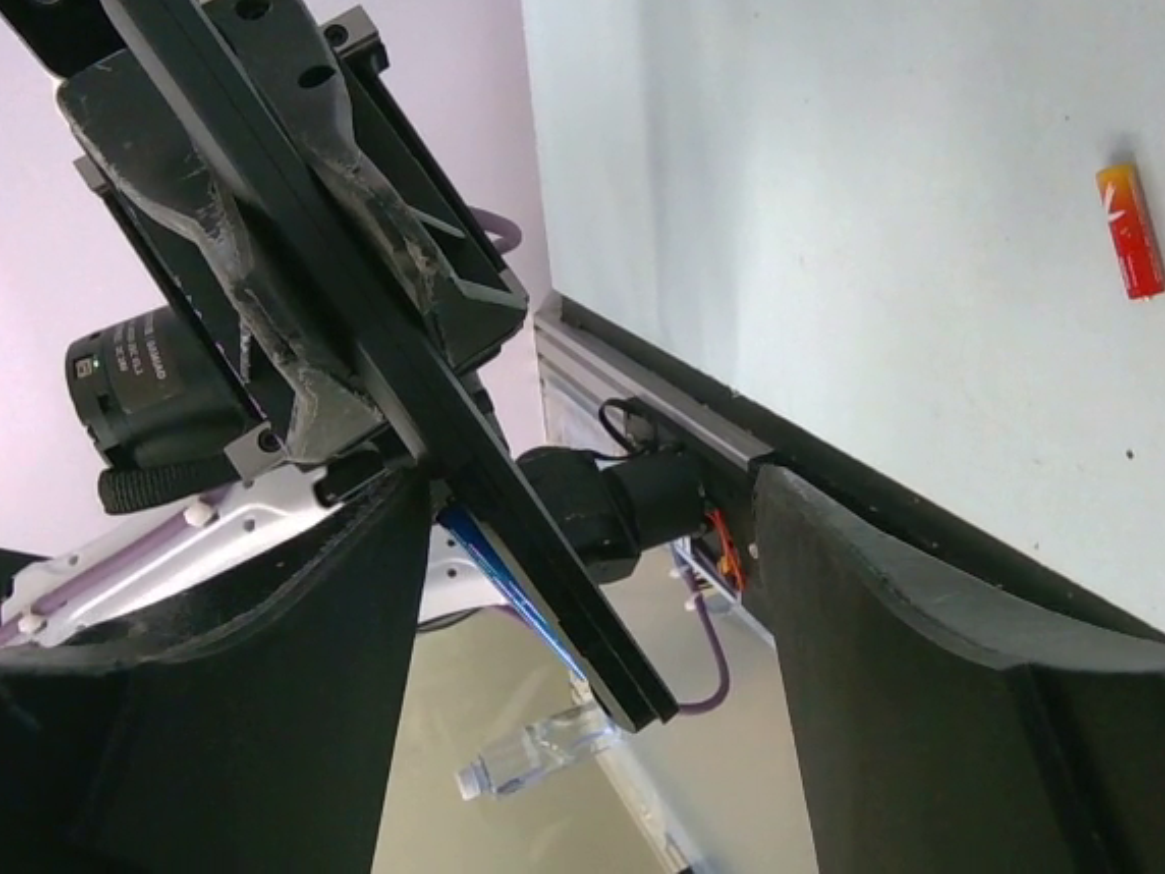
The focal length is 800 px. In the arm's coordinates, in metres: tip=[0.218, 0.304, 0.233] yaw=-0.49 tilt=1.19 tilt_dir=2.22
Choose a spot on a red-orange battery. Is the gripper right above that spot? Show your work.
Red-orange battery: at (1117, 182)
Spot straight below the gripper: (593, 480)
Error right in the picture ≈ -0.050 m, ignoring height (the point only appears right of the landing spot because of the viewpoint)
Error up in the picture ≈ 0.024 m
Picture right, in the arm's axes = (cos(yaw), sin(yaw)) = (cos(-0.49), sin(-0.49)) = (0.882, -0.471)
Picture up, in the arm's axes = (-sin(yaw), cos(yaw)) = (0.471, 0.882)
Move = error right × picture right + error up × picture up = -0.050 × (0.882, -0.471) + 0.024 × (0.471, 0.882) = (-0.033, 0.045) m
New position = tip + move = (0.218, 0.304) + (-0.033, 0.045) = (0.185, 0.349) m
Distance to move = √((-0.033)² + 0.045²) = 0.056 m
Lined up (within 0.02 m)? 0.056 ≥ 0.02, so no
